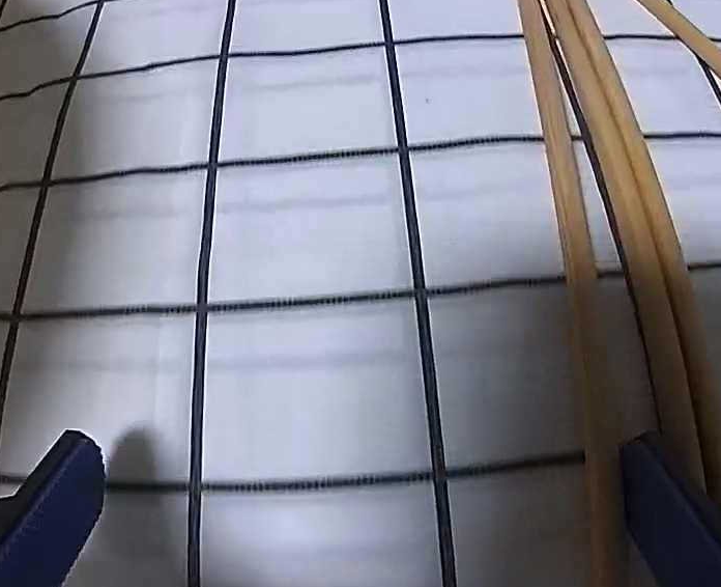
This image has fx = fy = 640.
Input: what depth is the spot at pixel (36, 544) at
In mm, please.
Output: 82 millimeters
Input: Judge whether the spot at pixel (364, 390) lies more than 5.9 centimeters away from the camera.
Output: Yes
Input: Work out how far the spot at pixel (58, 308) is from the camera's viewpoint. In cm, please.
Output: 13.5 centimeters
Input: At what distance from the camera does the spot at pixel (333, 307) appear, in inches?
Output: 5.2 inches
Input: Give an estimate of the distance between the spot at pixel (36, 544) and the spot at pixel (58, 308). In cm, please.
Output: 6.6 centimeters
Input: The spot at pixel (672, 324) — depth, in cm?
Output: 12.3 centimeters
